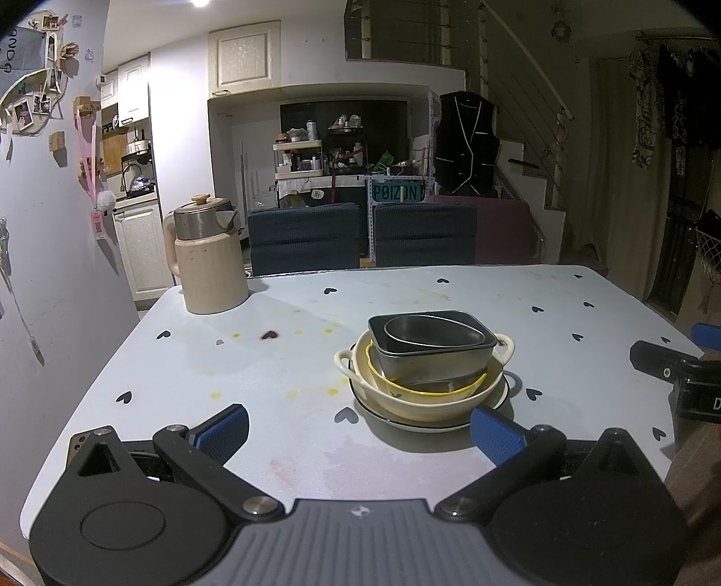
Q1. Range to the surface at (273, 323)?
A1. Roughly 22.6 inches from the viewpoint.

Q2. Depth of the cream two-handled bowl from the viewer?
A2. The depth is 12.7 inches.

